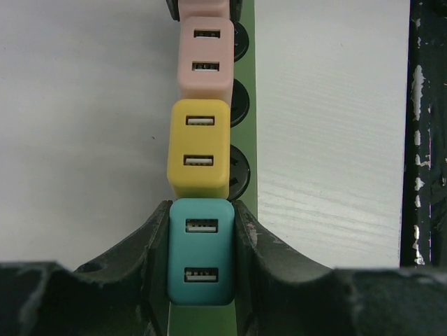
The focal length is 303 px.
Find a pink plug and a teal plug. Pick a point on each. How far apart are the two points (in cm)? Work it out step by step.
Pink plug: pixel (205, 57), depth ≈ 13.6 cm
Teal plug: pixel (199, 250), depth ≈ 11.2 cm
Gap across the image ≈ 8.0 cm
Depth gap = 13.6 - 11.2 = 2.4 cm
Distance = √(gap across the image² + depth gap²) = √(8.0² + 2.4²) = 8.4 cm
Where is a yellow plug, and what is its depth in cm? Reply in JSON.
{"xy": [198, 148], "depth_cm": 12.4}
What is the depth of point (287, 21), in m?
0.24
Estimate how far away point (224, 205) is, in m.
0.12
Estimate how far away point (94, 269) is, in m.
0.07
